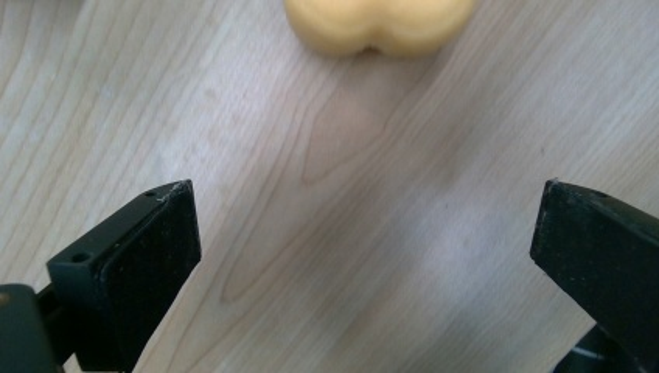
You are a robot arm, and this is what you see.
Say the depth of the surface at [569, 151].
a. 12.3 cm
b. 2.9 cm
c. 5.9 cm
a.
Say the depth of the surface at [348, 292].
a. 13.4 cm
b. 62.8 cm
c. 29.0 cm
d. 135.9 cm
a.
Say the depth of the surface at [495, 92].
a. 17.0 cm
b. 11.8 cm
b.
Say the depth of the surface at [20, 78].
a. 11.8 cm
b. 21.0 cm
a.
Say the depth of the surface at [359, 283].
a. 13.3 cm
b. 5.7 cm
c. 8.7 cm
a.
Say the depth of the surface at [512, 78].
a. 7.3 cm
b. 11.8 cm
b.
